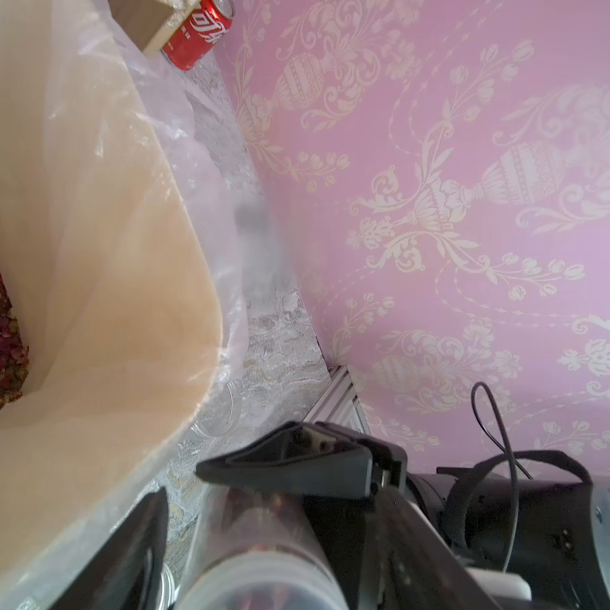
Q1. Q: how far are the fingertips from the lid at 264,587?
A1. about 1.9 cm

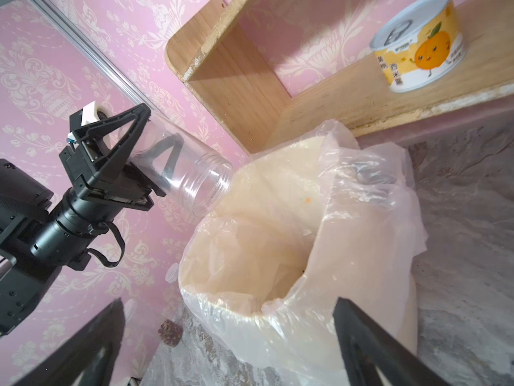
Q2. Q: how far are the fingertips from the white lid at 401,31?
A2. about 32.7 cm

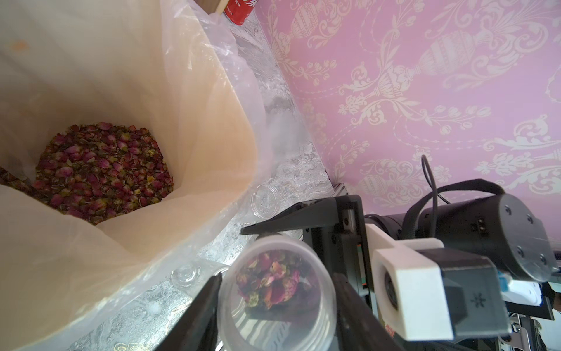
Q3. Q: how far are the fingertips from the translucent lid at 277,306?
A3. about 0.9 cm

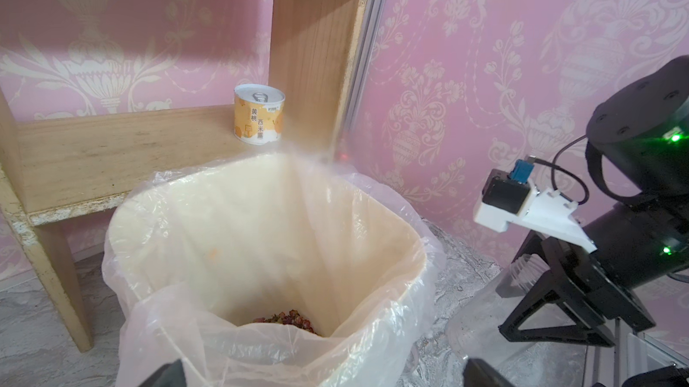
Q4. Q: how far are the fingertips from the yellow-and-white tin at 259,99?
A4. about 38.6 cm

